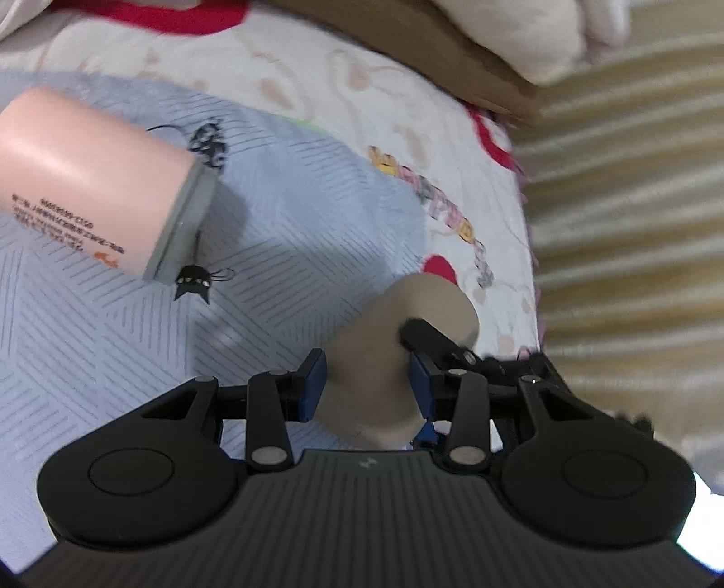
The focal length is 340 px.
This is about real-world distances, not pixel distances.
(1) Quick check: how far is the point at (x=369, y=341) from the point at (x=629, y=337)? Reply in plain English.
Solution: The point at (x=629, y=337) lies at a distance from the point at (x=369, y=341) of about 74.4 cm.
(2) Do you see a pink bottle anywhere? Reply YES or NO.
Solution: YES
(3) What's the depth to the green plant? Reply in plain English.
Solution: This image doesn't seem to have a green plant in it.
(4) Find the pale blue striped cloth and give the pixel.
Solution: (x=113, y=344)
